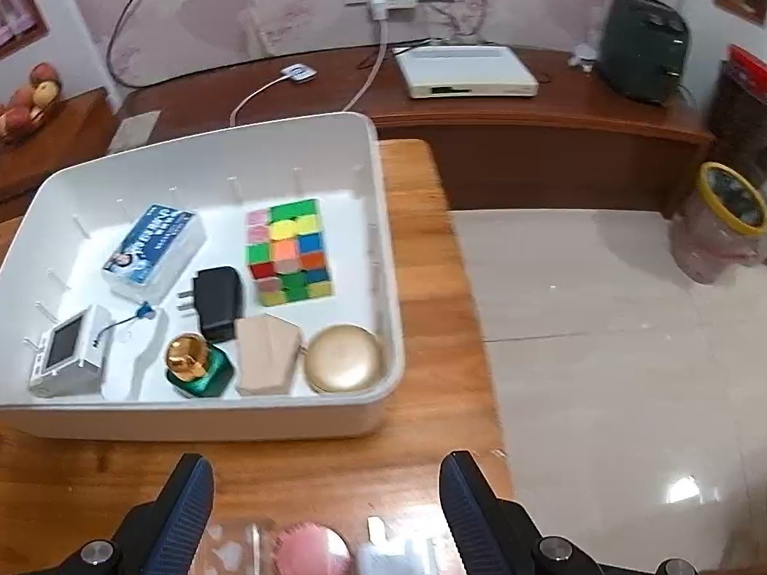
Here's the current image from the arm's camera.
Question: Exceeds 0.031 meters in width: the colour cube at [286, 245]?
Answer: yes

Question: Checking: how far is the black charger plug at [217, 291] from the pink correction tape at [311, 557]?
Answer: Somewhere around 19.6 centimeters.

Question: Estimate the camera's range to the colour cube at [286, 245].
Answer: Close to 29.7 centimeters.

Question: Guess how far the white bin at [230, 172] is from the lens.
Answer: Depth: 36.4 centimeters.

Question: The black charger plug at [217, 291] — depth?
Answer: Its depth is about 32.4 centimeters.

